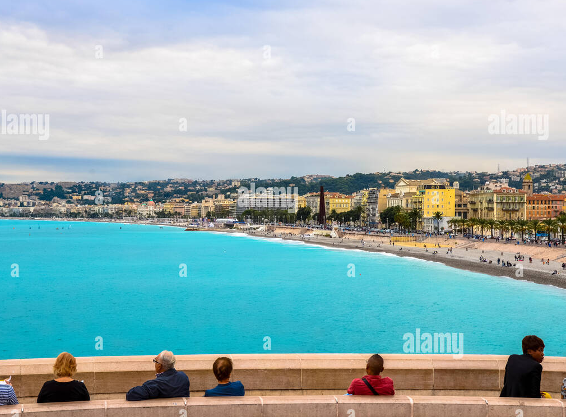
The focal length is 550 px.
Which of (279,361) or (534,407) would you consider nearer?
(534,407)

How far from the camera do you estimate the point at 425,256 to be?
3152 inches

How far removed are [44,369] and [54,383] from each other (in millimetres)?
1853

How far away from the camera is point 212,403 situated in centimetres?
518

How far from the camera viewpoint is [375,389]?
5.64m

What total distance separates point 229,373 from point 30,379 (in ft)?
9.70

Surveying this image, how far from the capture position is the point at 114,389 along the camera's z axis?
23.0 ft

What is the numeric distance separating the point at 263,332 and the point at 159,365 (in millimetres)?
27623

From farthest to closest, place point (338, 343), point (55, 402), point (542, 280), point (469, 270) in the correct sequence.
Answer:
point (469, 270) > point (542, 280) > point (338, 343) > point (55, 402)

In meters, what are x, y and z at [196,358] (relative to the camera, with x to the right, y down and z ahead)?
(-1.19, 2.06, 7.50)

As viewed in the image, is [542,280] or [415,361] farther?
[542,280]

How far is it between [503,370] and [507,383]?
74.7 inches

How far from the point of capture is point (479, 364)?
748 centimetres

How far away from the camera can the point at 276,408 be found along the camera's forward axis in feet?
17.5

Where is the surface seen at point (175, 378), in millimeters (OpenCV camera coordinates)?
(-1086, 1721, 5516)

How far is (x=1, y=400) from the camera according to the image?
5.12 meters

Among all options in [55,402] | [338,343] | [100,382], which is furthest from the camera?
[338,343]

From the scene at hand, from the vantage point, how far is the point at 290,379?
7.35 meters

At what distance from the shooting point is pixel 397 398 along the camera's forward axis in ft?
18.3

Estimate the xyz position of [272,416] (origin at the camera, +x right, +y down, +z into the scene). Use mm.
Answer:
(-102, 2023, 5327)

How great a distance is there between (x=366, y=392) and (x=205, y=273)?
59694mm

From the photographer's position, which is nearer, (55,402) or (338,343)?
(55,402)

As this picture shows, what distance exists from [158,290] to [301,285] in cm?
1354
